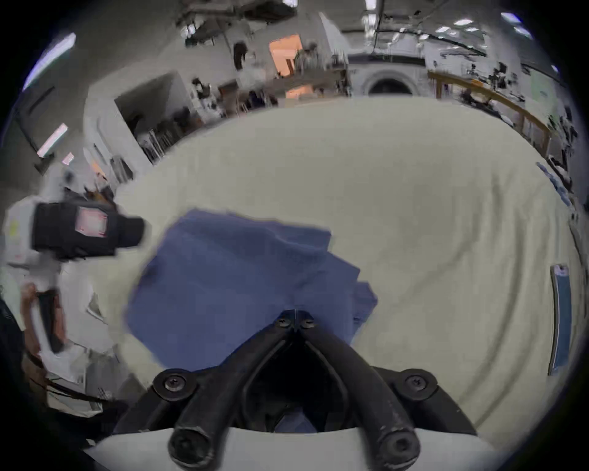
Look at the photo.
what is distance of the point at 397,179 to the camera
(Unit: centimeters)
Estimated at 20.0 centimeters.
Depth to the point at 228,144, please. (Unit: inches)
Around 18.6 inches.
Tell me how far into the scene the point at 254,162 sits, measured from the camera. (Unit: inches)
Looks like 13.0 inches.
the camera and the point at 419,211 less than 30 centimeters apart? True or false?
True
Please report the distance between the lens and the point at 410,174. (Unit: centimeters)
That's 20.0 centimeters.
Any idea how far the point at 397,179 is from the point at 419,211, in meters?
Close to 0.061 meters.
